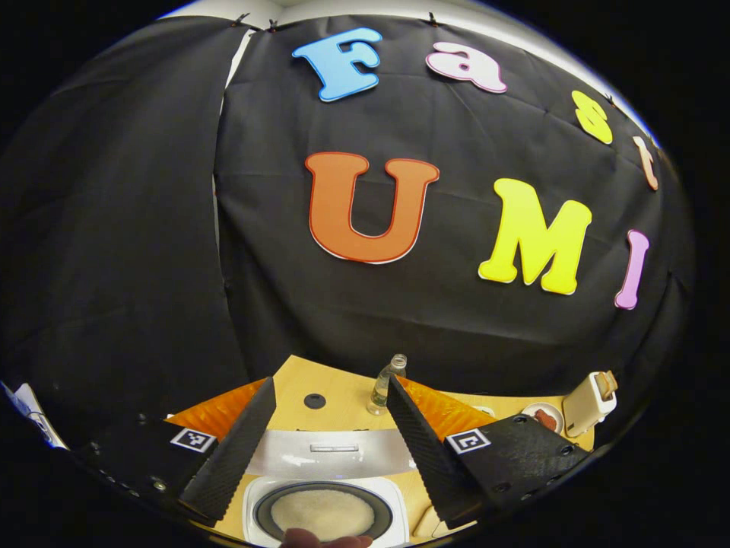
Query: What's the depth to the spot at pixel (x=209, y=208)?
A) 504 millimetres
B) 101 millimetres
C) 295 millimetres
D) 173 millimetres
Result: A) 504 millimetres
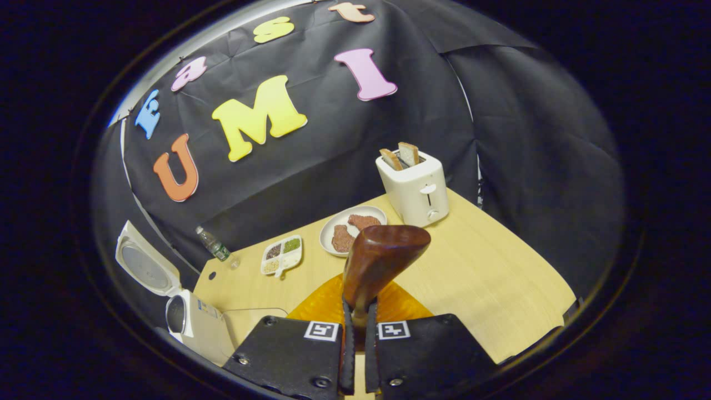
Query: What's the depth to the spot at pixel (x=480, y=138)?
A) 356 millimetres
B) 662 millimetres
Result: B) 662 millimetres
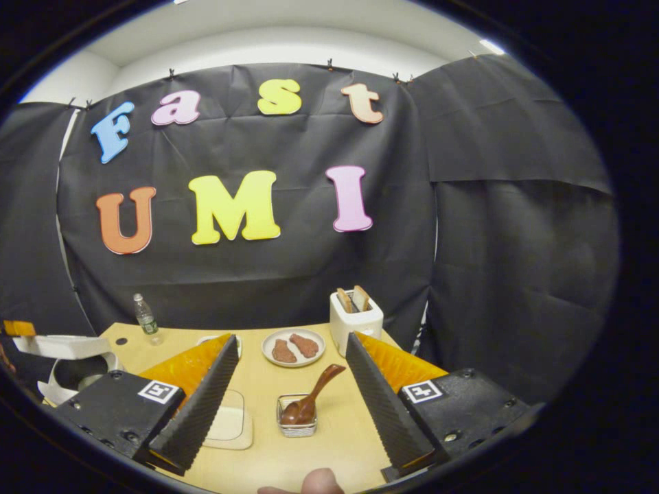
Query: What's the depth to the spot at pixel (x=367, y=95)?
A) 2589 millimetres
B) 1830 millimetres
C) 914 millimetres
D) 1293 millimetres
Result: C) 914 millimetres
